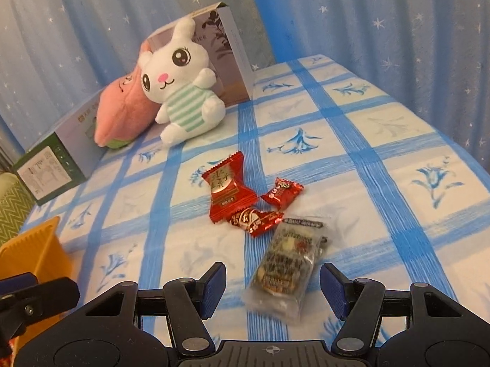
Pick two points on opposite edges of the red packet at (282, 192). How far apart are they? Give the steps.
Actual size ≈ 2.4 cm
Opposite edges: (274, 185), (293, 201)
Size in the image = sqrt((293 - 274)^2 + (201 - 185)^2) = 25 px
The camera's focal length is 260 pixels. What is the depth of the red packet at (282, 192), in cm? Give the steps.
Depth = focal length * actual size / size in the image = 260 * 2.4 / 25 = 25.0 cm
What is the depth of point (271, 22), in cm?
53.2
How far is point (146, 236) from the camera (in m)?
0.277
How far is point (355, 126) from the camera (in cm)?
30.4
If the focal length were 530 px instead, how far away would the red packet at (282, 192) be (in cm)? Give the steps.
Depth = focal length * actual size / size in the image = 530 * 2.4 / 25 = 50.9 cm
